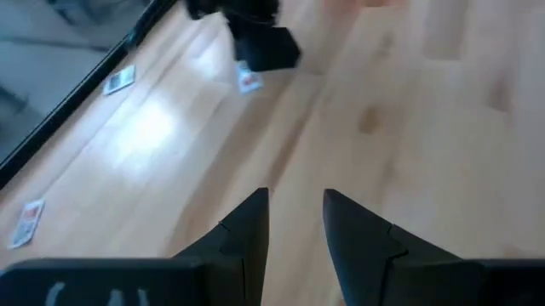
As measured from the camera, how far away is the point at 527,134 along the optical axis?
9.25 inches

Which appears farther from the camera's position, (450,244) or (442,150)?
(442,150)

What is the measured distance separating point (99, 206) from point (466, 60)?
452 millimetres

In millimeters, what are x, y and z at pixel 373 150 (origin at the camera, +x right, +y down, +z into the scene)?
(97, -5, 269)

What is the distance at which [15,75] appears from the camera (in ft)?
9.449

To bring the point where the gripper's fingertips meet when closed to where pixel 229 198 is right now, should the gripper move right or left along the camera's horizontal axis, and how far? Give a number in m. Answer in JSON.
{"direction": "left", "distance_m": 0.057}

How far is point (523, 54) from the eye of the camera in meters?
0.279

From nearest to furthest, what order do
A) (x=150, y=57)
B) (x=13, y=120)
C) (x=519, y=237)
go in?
(x=519, y=237)
(x=150, y=57)
(x=13, y=120)

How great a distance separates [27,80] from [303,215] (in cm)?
362.9

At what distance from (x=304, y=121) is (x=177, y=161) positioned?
16.0 centimetres

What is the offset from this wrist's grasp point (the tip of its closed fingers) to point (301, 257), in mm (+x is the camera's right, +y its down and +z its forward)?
(13, 68, 124)

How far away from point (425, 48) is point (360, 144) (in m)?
0.155

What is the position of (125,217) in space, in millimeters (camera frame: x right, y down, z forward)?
(-169, 70, 311)

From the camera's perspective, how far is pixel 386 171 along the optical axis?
254mm

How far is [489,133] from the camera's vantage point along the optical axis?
24.5 cm

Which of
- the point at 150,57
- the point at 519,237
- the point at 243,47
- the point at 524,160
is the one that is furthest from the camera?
the point at 150,57

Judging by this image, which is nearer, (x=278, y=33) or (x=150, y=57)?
(x=278, y=33)

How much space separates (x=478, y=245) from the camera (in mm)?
202

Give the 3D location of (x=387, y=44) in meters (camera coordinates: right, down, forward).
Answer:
(0.141, -0.139, 0.343)

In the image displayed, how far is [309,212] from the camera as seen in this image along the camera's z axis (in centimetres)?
25.3

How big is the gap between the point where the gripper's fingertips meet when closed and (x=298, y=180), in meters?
0.165

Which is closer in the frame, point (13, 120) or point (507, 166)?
point (507, 166)

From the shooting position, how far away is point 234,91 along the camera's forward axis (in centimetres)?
37.7

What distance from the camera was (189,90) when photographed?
0.407 m

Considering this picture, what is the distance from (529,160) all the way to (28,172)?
60.8cm

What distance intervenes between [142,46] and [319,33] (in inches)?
13.64

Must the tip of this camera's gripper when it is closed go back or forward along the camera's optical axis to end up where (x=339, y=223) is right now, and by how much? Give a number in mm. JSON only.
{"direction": "back", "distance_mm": 22}
